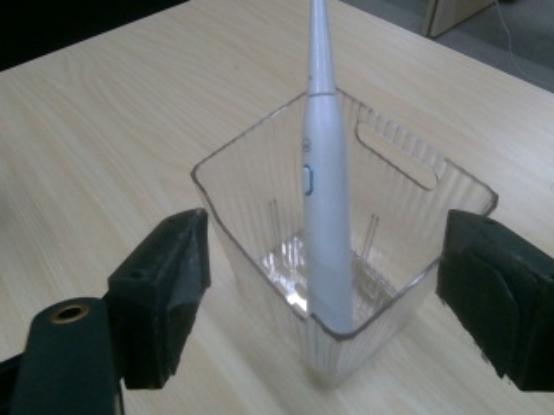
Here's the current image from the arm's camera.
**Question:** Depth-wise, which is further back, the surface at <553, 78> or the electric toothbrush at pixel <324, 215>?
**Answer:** surface at <553, 78>

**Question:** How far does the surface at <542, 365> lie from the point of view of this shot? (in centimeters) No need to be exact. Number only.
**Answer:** 7

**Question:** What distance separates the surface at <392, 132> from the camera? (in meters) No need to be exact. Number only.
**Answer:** 0.18

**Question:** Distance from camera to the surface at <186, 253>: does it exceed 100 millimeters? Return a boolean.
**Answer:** False

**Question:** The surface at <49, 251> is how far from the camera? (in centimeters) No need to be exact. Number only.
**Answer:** 29

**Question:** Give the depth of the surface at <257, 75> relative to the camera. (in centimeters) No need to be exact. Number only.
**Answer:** 41

